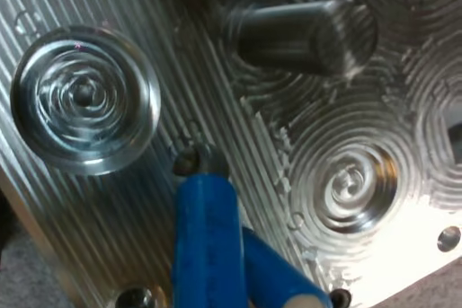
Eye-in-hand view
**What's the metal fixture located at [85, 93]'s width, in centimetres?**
Probably around 4.1 centimetres.

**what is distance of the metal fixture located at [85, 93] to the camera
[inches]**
6.2 inches.

